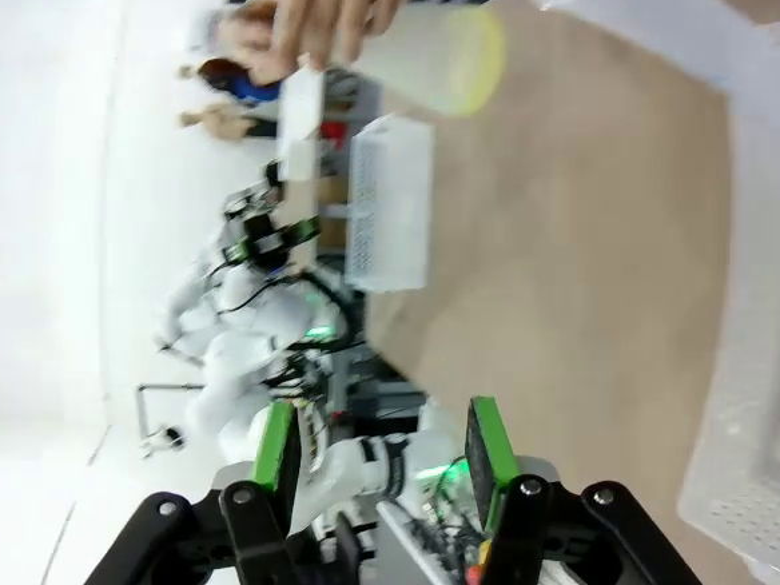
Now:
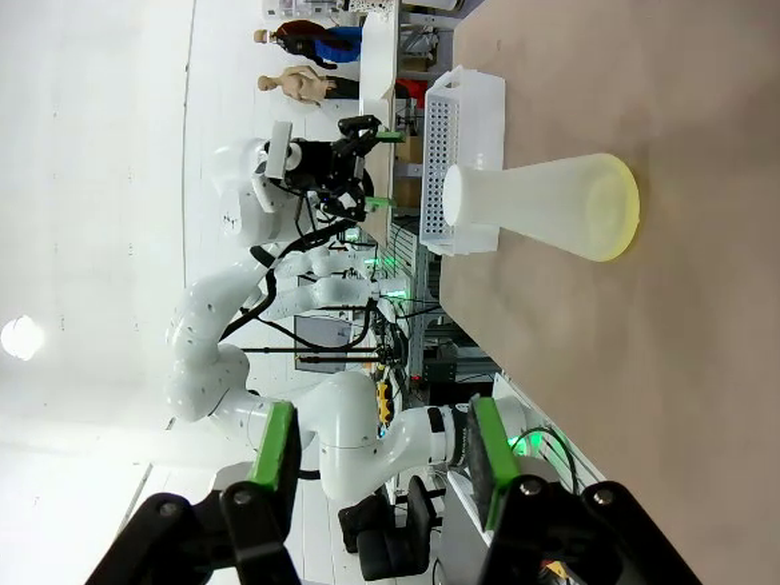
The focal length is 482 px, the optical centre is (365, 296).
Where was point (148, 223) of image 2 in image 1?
[67, 259]
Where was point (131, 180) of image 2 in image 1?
[51, 215]
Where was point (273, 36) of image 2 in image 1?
[196, 73]
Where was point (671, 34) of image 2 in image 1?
[594, 88]
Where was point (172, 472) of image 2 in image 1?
[96, 514]
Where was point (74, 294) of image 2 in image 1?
out of view
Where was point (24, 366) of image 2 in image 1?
out of view
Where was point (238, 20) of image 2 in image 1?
[162, 57]
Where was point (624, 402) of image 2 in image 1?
[553, 420]
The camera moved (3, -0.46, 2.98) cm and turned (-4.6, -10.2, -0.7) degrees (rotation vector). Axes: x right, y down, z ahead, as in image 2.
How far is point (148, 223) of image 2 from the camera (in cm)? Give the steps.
Match in image 1: (67, 259)
Lens distortion: too large to triangulate
Estimated depth ~ 445.9 cm
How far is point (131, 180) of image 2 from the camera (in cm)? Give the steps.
Match in image 1: (51, 215)
Lens distortion: too large to triangulate
Estimated depth ~ 431.8 cm
